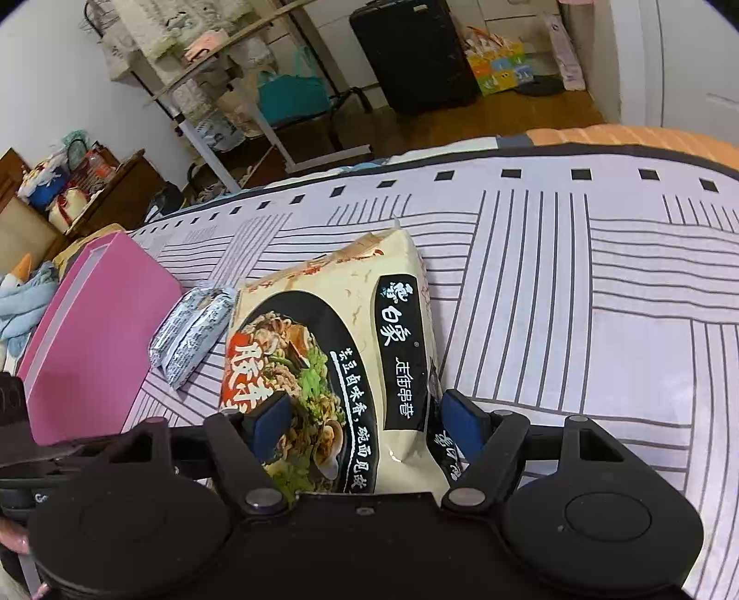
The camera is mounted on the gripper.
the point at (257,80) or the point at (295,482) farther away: The point at (257,80).
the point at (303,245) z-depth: 0.28 m.
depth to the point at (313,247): 0.27 m.
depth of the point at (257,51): 1.20 m.
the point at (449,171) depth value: 0.25 m.
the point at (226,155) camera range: 1.58 m.
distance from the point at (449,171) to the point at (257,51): 1.59 m.
